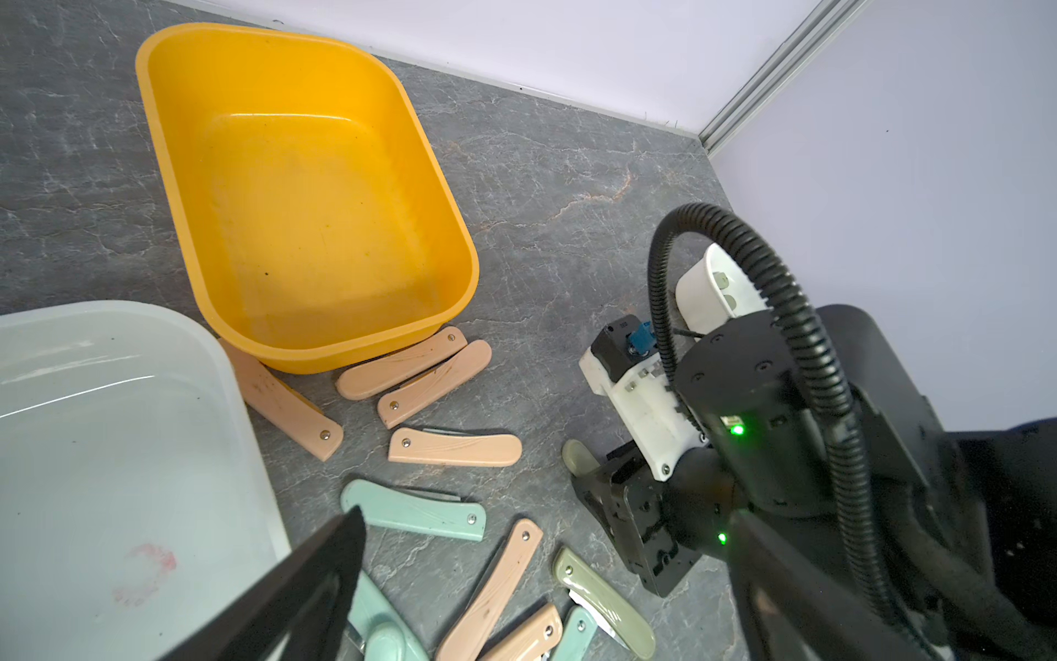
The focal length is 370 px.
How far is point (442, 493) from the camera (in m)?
0.27
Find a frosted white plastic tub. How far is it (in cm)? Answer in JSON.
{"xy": [113, 428], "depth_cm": 20.8}
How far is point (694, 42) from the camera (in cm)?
54.7
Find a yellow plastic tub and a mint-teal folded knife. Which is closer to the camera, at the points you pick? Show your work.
Yellow plastic tub: pixel (321, 217), depth: about 30.6 cm
Mint-teal folded knife: pixel (412, 510), depth: about 24.9 cm
Depths: 24.9 < 30.6
Answer: mint-teal folded knife
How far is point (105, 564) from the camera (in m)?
0.19
